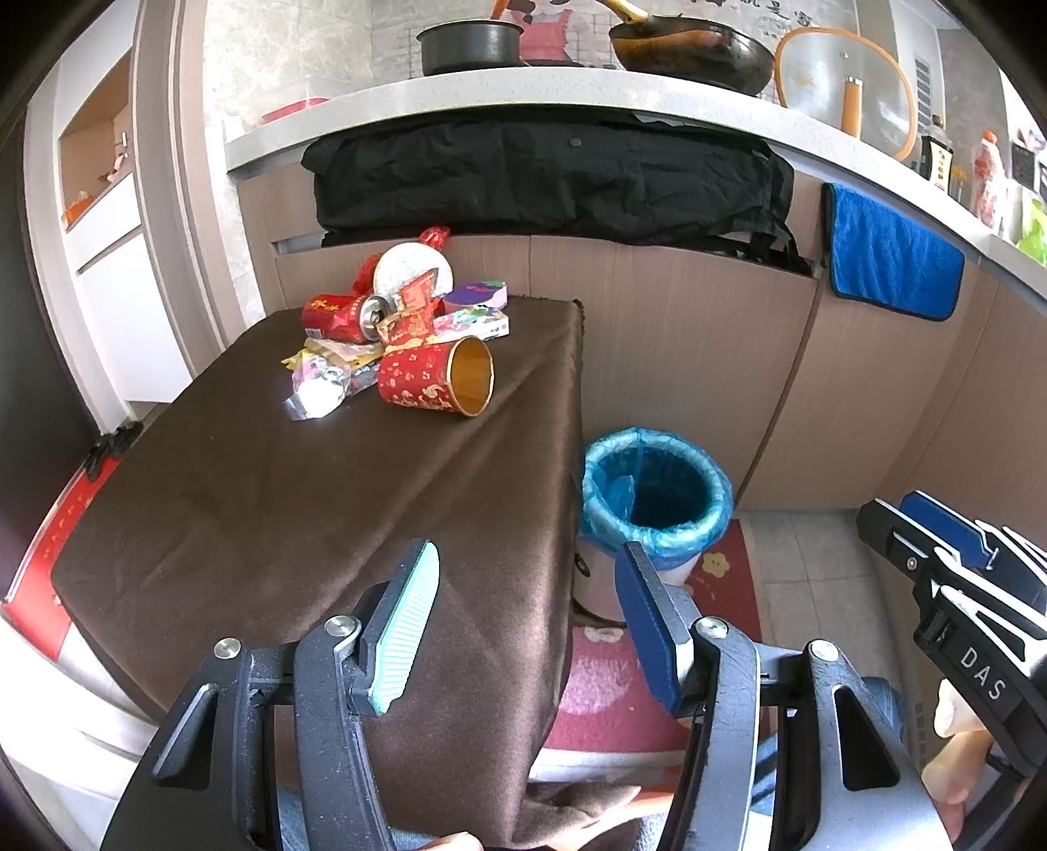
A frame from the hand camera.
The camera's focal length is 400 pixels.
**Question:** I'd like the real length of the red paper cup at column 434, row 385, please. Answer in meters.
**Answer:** 0.099 m.

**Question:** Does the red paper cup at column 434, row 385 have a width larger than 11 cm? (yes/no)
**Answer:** No.

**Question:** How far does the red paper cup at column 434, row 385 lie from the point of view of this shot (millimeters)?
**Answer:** 293 mm.

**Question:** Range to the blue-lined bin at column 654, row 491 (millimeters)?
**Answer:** 673 mm.

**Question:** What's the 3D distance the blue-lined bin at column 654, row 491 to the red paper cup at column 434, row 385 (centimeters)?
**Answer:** 49.7 cm.

